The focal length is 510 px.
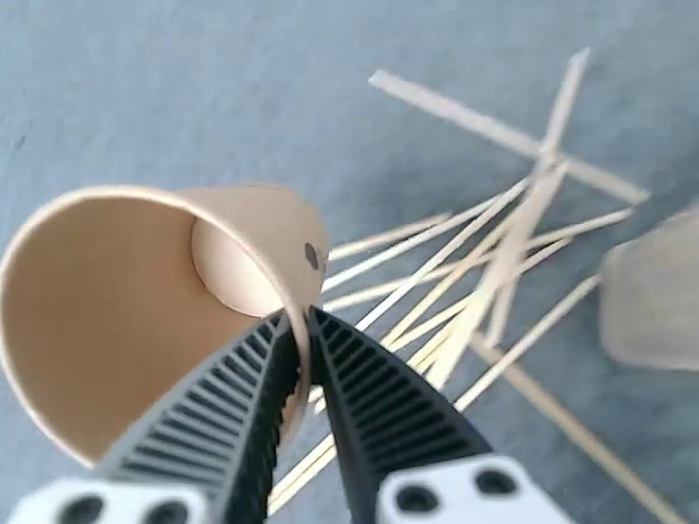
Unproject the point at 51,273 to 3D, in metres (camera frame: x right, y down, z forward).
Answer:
(-0.086, 0.003, 0.145)

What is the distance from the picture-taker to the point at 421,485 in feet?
0.247

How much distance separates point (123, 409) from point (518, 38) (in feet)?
1.034

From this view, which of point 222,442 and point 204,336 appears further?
point 204,336

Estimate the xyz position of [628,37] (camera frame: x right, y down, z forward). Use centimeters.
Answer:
(17.9, -14.4, 32.7)

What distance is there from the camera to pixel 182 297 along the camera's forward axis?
0.203 meters

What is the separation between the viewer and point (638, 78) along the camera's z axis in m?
0.325

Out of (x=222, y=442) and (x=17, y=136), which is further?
(x=17, y=136)

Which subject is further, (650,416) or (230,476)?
(650,416)

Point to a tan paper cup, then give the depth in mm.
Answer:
(128, 317), 177 mm

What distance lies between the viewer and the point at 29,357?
0.460ft

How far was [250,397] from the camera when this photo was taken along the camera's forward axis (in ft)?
0.321

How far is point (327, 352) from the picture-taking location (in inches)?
4.50

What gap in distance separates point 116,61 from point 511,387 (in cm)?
35.7

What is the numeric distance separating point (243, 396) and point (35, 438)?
340 mm

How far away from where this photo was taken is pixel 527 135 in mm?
321

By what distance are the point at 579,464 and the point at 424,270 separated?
140 millimetres

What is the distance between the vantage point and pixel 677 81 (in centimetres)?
32.1
